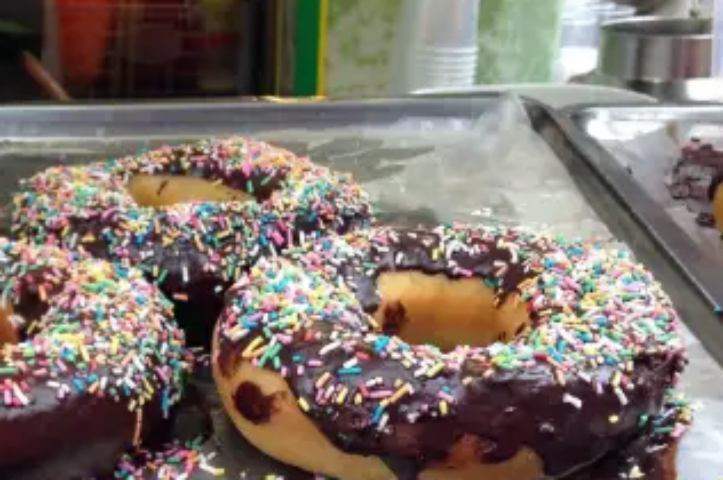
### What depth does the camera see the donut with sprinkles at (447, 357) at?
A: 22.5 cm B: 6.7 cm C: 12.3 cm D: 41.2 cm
D

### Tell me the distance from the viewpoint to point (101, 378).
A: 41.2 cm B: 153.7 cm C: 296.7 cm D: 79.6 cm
A

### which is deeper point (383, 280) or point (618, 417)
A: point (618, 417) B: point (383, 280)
B

